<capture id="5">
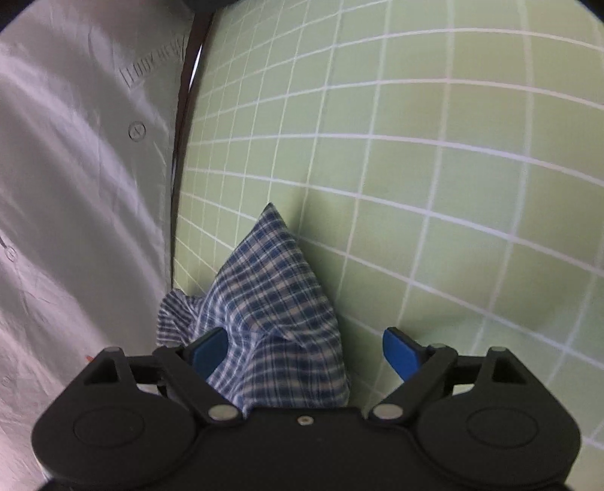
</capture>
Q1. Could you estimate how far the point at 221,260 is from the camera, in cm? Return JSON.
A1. {"estimate_cm": 31.1}

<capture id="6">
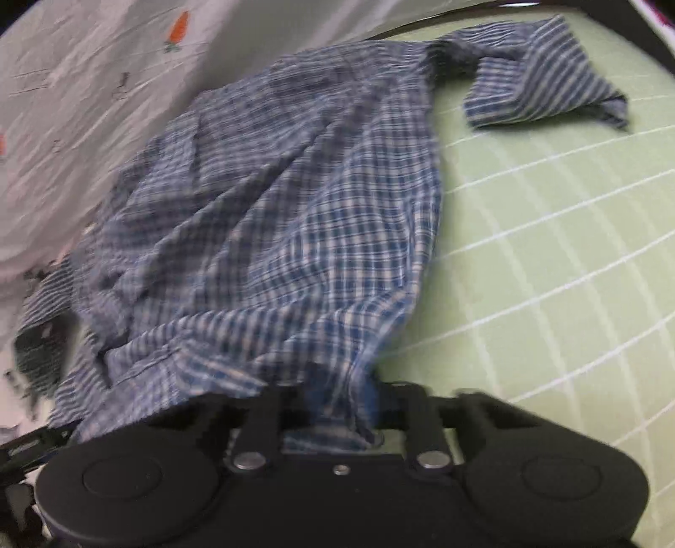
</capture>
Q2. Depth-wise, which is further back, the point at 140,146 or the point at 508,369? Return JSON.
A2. {"estimate": "point at 140,146"}

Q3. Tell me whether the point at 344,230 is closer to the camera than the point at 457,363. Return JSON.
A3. {"estimate": false}

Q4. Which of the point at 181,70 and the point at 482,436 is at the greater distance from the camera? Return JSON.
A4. {"estimate": "point at 181,70"}

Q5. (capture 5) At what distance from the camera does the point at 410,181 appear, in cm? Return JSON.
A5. {"estimate_cm": 13.9}

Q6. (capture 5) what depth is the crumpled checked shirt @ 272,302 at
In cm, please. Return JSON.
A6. {"estimate_cm": 16.3}

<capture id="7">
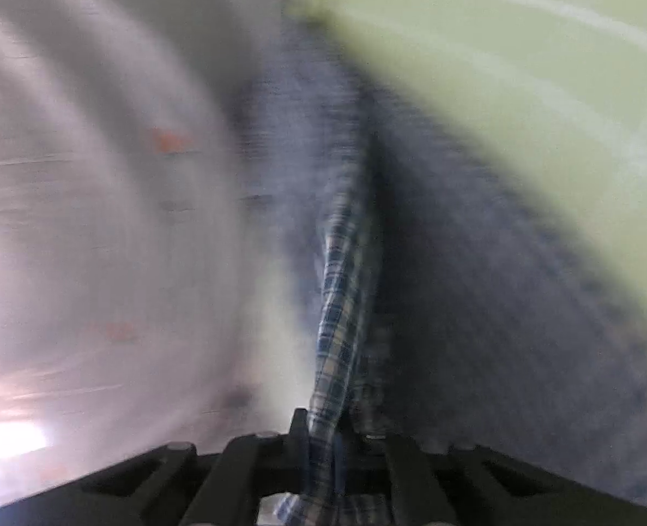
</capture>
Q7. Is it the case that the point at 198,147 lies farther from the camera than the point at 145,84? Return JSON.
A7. {"estimate": true}

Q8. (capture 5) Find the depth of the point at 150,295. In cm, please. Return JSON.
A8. {"estimate_cm": 43.9}

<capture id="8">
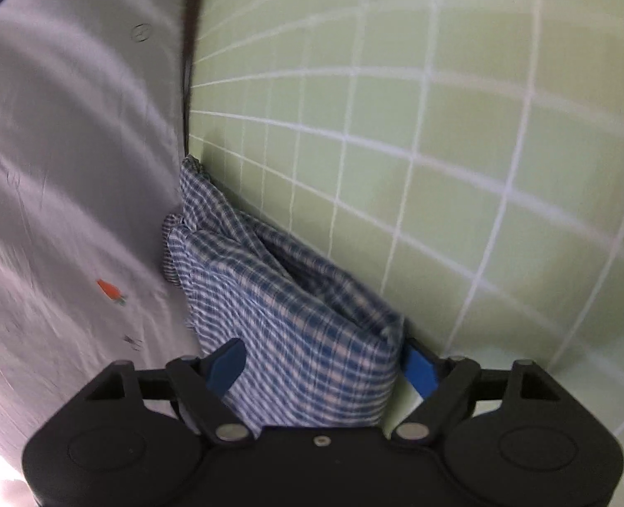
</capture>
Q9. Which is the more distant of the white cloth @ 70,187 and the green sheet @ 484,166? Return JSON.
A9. {"estimate": "white cloth"}

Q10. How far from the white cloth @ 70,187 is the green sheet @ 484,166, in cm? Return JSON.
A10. {"estimate_cm": 46.9}

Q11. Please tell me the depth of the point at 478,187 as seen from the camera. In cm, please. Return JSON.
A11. {"estimate_cm": 8.7}

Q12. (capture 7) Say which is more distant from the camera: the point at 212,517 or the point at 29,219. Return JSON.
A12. {"estimate": "point at 29,219"}

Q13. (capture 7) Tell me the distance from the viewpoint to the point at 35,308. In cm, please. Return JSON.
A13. {"estimate_cm": 67.1}

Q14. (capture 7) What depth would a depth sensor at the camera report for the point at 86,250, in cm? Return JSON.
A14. {"estimate_cm": 66.4}

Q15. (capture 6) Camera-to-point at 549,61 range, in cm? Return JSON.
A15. {"estimate_cm": 14.5}

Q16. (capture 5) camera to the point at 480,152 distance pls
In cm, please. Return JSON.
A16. {"estimate_cm": 10.9}

